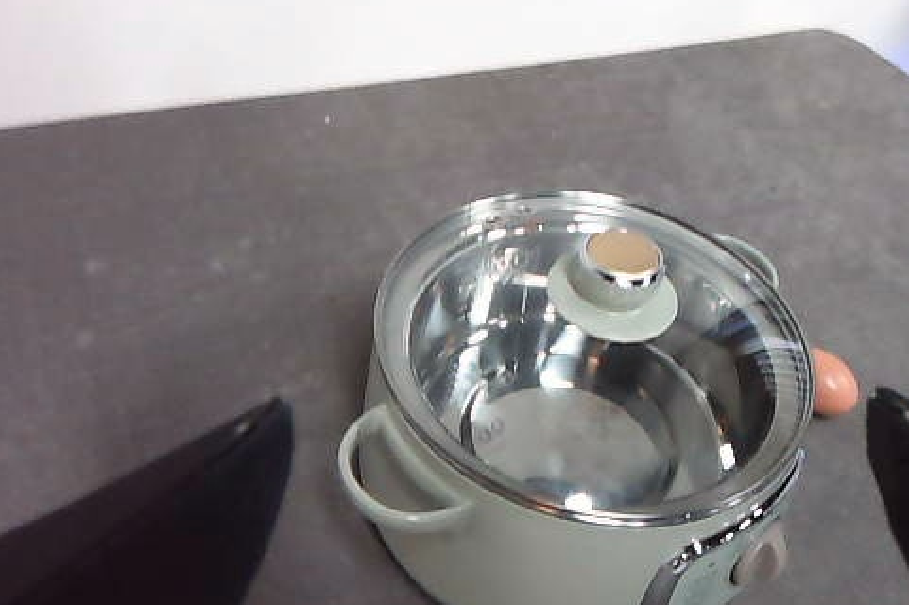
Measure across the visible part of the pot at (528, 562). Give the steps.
True size ≈ 22.0 cm
Edge pixels: (371, 358), (794, 487)
Apparent size = √((794 - 371)² + (487 - 358)²) = 442 px
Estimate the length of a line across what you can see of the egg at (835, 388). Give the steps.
True size ≈ 4.4 cm
Edge pixels: (834, 353), (836, 414)
Apparent size = √((836 - 834)² + (414 - 353)²) = 61 px
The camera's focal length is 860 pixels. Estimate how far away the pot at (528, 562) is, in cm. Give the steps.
Distance from the camera = focal length × true size / apparent size = 860 × 22.0 / 442 = 42.8 cm
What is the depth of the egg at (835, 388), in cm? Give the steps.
Distance from the camera = focal length × true size / apparent size = 860 × 4.4 / 61 = 62.0 cm
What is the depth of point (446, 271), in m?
0.50
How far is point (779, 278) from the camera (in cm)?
75.6
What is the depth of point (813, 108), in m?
1.02
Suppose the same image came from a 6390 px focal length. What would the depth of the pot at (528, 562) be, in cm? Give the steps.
Distance from the camera = focal length × true size / apparent size = 6390 × 22.0 / 442 = 318.1 cm
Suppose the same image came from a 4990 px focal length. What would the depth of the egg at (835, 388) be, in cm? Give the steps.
Distance from the camera = focal length × true size / apparent size = 4990 × 4.4 / 61 = 359.9 cm
